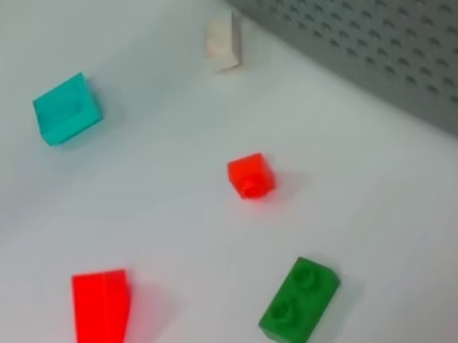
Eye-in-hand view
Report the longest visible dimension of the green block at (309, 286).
33 millimetres

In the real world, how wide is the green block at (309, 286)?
18 millimetres

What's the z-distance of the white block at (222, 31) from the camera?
446 millimetres

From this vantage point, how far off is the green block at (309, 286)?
332 millimetres

